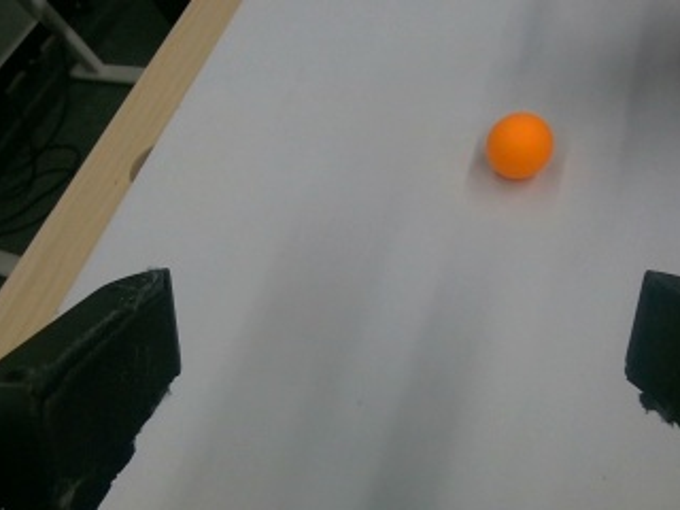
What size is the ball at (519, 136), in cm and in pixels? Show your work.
Actual size: about 4.1 cm
Opposite edges: (519, 111), (519, 179)
Size in the image = 179 - 111 = 68 px
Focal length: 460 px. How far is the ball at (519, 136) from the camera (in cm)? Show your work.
Depth = focal length * actual size / size in the image = 460 * 4.1 / 68 = 27.7 cm
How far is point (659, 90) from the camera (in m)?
0.307
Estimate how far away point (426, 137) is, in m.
0.337
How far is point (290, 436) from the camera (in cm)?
26.6
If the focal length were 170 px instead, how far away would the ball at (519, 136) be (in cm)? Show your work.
Depth = focal length * actual size / size in the image = 170 * 4.1 / 68 = 10.2 cm
